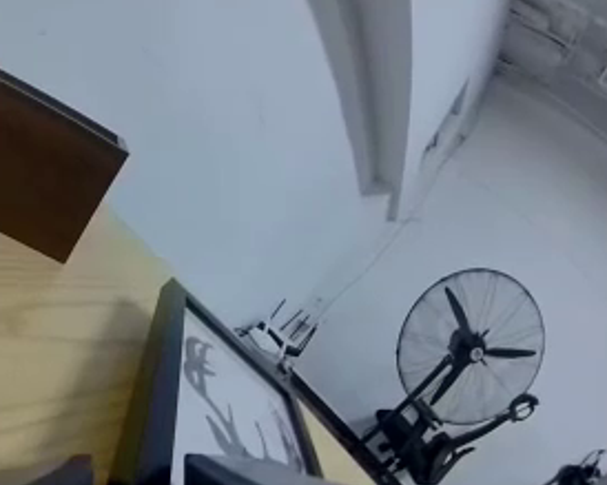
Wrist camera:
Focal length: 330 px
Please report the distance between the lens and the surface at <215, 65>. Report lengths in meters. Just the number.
0.65
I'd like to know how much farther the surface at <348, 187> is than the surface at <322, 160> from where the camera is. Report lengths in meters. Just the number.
0.52
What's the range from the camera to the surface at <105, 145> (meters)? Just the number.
0.20
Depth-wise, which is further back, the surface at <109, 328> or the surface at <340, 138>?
surface at <340, 138>
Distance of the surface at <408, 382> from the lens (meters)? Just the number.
1.91
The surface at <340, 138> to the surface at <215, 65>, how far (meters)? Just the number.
0.83
